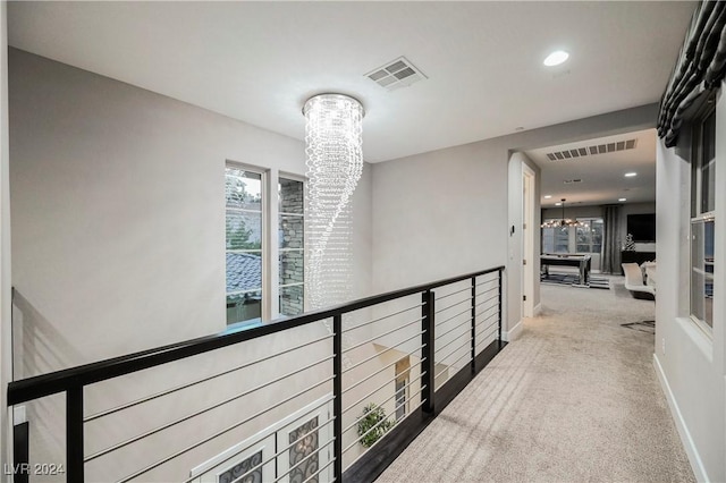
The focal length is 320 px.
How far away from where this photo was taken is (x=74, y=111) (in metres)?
2.24

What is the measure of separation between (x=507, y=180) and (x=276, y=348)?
10.7 ft

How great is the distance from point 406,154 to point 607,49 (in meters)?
2.69

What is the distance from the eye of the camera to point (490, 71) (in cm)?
230

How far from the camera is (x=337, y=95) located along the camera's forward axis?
101 inches

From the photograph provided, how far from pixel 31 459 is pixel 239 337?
2138mm

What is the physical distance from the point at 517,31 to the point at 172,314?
326 centimetres

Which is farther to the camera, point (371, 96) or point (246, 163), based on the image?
point (246, 163)

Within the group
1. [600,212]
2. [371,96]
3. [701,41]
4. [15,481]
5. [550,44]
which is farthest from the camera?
[600,212]

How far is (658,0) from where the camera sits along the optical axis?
5.32 ft

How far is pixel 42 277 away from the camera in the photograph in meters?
2.09

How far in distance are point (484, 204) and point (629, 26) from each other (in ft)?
7.34

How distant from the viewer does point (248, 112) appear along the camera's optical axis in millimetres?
3055

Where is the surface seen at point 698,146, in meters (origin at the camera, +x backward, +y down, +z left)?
(-2.04, -0.61, -2.15)

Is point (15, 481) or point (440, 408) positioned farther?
point (440, 408)

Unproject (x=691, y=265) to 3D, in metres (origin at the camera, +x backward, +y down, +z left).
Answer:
(-2.10, 0.16, -2.17)

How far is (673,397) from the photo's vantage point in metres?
2.16

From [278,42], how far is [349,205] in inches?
112

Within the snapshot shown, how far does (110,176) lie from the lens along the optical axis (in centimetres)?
240

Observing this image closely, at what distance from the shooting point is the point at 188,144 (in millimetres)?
2867

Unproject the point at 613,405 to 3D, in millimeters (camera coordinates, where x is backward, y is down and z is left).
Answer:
(-2295, 1182, -1804)

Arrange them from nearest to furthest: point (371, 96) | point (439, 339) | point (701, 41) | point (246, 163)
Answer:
point (701, 41)
point (371, 96)
point (246, 163)
point (439, 339)
